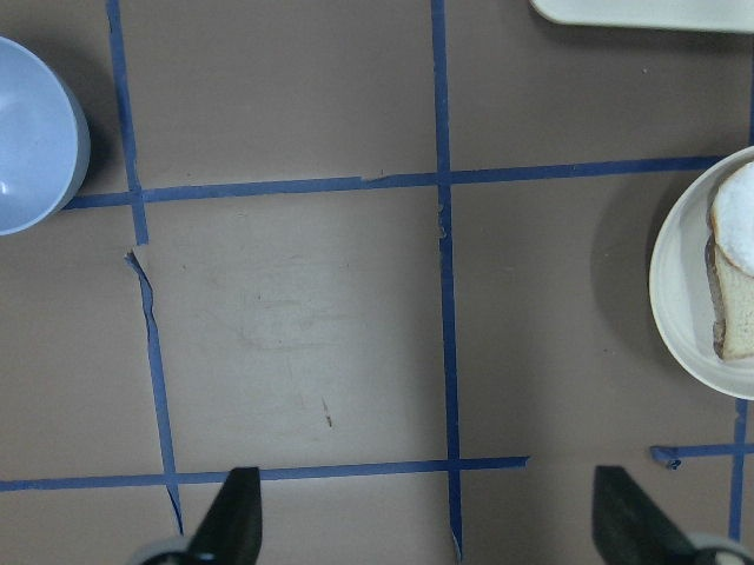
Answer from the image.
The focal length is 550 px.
Query: How far do I shift left or right to line up with the plate at pixel (x=679, y=287)? Measure in millimeters. Digits only. Use signs: + is right.
Result: 221
Query: Is the plate at pixel (x=679, y=287) beyond where the jaws end up after a 450 millimetres advance along their pointing direction? True or false?
Result: false
Query: Which way in the onboard image, up or down, gets the tool pointing at the plate at pixel (x=679, y=287)?
Result: up
